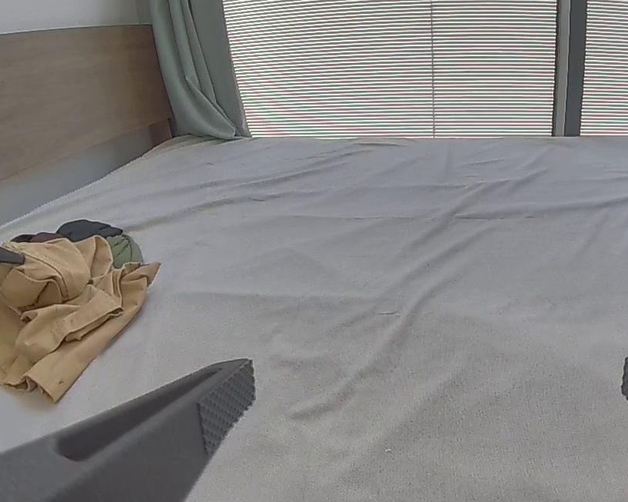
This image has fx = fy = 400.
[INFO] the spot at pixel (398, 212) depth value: 32.6 in
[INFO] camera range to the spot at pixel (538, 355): 16.5 in
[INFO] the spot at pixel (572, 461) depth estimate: 11.8 in
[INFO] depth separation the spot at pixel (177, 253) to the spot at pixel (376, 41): 21.1 in
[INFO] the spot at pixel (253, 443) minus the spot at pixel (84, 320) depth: -5.9 in
